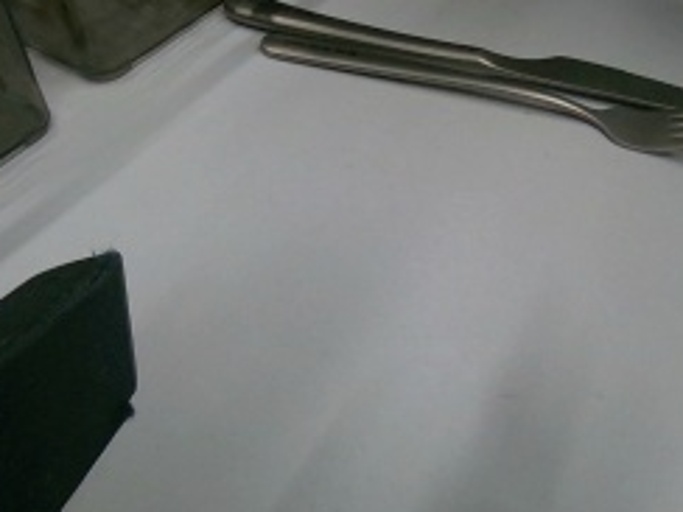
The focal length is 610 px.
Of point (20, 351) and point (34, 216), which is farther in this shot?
point (34, 216)

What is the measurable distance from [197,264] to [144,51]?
0.102 metres

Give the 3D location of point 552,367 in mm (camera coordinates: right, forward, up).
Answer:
(56, 159, -30)

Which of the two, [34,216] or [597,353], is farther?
[34,216]

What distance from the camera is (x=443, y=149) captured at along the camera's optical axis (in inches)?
8.22

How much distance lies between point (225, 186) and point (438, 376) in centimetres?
9.0

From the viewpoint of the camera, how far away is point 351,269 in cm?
17.6

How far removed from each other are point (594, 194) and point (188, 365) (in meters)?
0.139

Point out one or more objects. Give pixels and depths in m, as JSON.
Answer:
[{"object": "steel fork", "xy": [648, 121], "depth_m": 0.217}, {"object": "knife", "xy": [564, 71], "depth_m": 0.231}]

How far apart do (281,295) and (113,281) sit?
0.091m

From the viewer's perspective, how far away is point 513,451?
0.476 ft

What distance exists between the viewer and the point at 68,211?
0.609 ft

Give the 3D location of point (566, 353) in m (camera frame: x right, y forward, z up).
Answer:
(0.061, 0.161, -0.026)

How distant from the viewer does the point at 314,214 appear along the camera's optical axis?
18.9 cm

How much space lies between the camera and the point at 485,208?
0.192 meters

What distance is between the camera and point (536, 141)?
8.39 inches

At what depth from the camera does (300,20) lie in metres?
0.245

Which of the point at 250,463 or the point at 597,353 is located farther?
the point at 597,353
